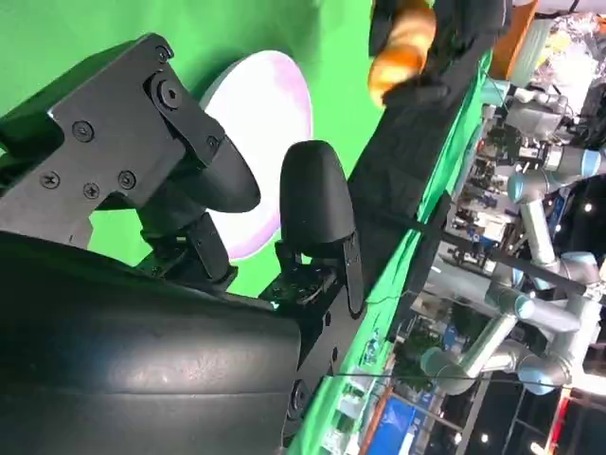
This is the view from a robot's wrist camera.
Query: The held bread at 402,48 vs pixel 225,276, which is nearer the lens?
Result: pixel 225,276
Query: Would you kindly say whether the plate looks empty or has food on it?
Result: The part of the plate that can be seen looks empty.
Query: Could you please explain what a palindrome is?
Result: A palindrome is a word or phrase that reads the same forwards and backwards, such as "level".
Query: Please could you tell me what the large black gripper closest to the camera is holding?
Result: Nothing that can be seen.
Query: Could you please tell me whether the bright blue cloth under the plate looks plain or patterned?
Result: The cloth is green, and looks plain.
